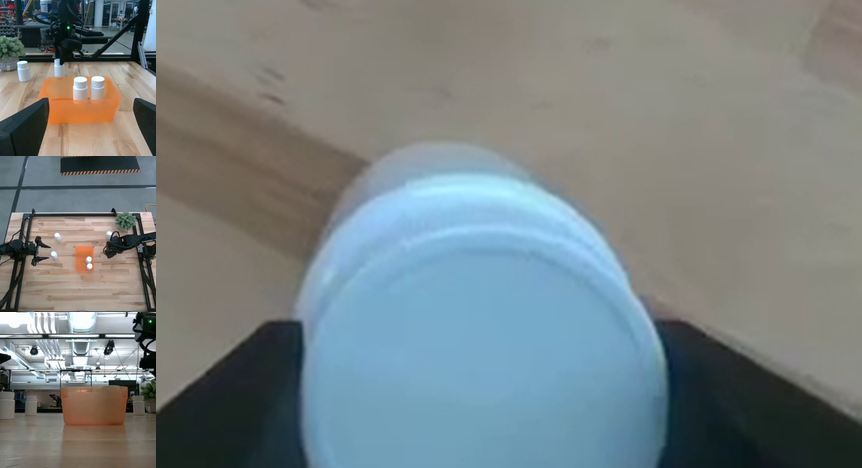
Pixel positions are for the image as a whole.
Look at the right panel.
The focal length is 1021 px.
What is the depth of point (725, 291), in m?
0.166
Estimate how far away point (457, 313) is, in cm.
9.3
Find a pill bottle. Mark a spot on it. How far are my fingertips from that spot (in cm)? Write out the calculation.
Where the fingertips would meet: pixel (500, 382), depth ≈ 10.9 cm
Pill bottle: pixel (482, 398), depth ≈ 9.4 cm
Ahead = object depth − fingertip depth = 9.4 − 10.9 = -1.5 cm
Right of the fingertips ≈ -0.3 cm
Down from the fingertips ≈ -0.1 cm
Straight-line distance = √(ahead² + right² + down²) = √((-1.5)² + (-0.3)² + (-0.1)²) = 1.5 cm
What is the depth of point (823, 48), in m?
0.161
